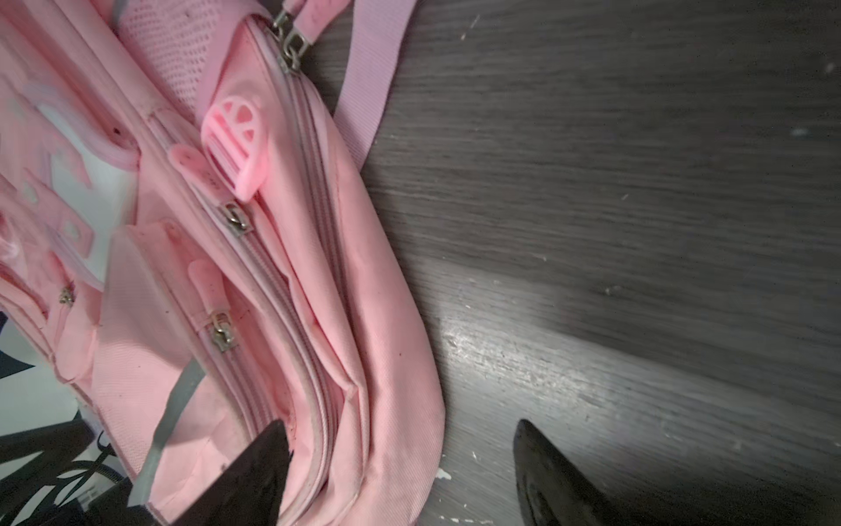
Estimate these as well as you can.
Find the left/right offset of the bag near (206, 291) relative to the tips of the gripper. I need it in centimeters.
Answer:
Left 9.0 cm.
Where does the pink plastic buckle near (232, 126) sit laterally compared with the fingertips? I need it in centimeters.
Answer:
Left 6.8 cm.
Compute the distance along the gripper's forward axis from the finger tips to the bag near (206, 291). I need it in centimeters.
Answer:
5.7 cm.
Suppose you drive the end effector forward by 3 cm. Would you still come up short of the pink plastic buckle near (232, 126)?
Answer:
Yep.
